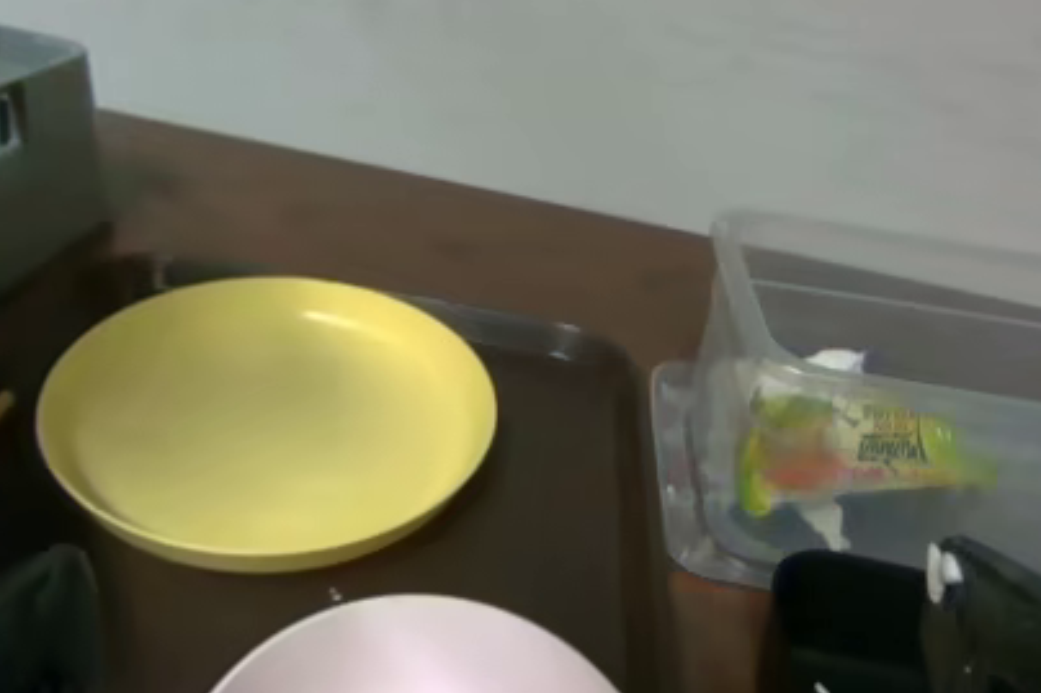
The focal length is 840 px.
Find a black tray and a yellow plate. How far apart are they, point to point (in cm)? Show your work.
Black tray: at (539, 544), depth ~ 32.6 cm
Yellow plate: at (271, 405), depth ~ 37.2 cm
Offset across the image ~ 12.6 cm
Depth offset = 37.2 - 32.6 = 4.6 cm
Distance = sqrt(offset across the image**2 + depth offset**2) = sqrt(12.6**2 + 4.6**2) = 13.4 cm
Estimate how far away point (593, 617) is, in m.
0.30
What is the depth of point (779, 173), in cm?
57.9
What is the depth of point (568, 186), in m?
0.61
